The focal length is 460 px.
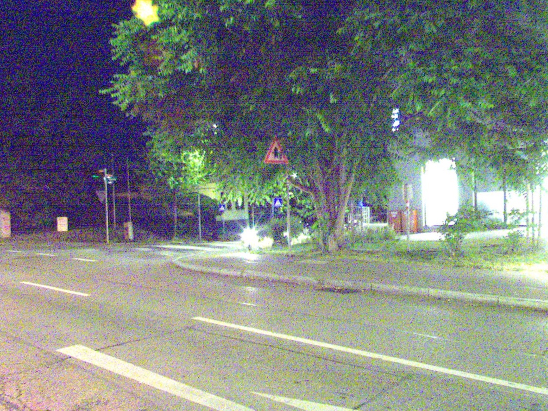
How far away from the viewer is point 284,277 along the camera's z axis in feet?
31.5

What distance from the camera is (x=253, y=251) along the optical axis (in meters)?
14.5

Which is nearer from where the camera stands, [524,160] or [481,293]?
[481,293]

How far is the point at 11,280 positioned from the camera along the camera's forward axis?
10.8 metres

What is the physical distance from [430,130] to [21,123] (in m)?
26.7

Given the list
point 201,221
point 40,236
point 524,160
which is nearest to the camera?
point 524,160

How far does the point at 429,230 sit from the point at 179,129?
15.8 metres

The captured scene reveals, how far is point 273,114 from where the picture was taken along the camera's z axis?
12.0m

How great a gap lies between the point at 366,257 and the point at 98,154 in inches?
1031

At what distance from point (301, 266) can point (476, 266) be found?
12.4 ft

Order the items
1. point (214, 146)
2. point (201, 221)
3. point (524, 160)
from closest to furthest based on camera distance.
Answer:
point (524, 160)
point (214, 146)
point (201, 221)

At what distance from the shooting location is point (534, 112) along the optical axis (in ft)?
36.0

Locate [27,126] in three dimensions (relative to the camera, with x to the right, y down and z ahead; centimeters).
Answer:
(-1559, -485, 3021)

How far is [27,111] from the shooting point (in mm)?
29743

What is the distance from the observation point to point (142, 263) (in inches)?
587

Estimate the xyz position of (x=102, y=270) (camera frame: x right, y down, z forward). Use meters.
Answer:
(-4.56, 1.69, 12.54)

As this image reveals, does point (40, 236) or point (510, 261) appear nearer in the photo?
point (510, 261)

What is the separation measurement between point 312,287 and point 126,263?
788 centimetres

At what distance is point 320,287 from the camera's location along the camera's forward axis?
8.79 meters

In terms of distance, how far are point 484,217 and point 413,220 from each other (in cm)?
1191

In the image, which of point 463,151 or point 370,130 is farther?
point 463,151

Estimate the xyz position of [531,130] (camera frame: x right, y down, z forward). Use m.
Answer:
(6.29, -1.78, 11.00)

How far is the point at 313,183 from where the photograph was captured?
13.8m
